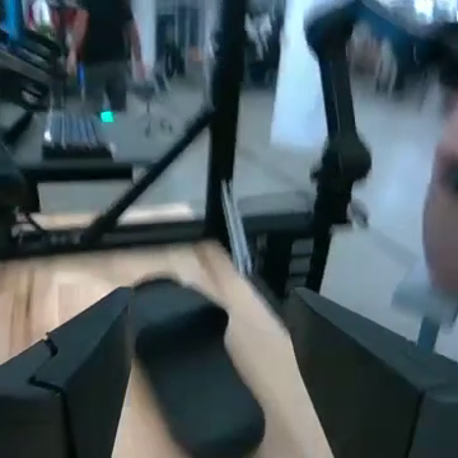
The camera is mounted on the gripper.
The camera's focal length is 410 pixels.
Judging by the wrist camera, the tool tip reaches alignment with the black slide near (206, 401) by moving down.
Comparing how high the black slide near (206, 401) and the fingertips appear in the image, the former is lower.
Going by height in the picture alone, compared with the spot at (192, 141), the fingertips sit lower.
